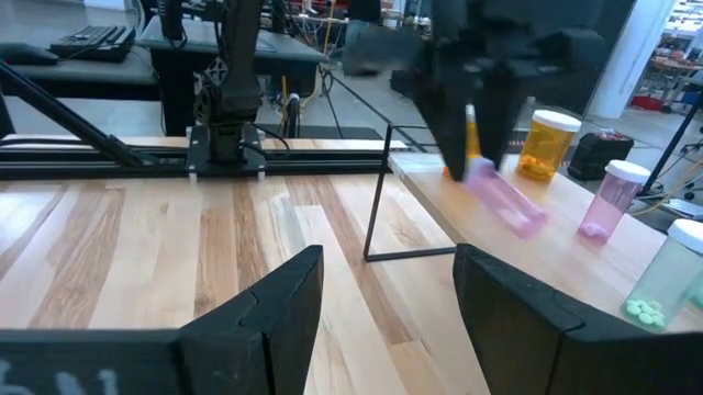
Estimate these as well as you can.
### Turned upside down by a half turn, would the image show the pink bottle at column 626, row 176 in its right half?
no

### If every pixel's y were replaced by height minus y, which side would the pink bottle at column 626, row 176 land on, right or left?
right

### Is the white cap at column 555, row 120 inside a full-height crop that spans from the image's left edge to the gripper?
no

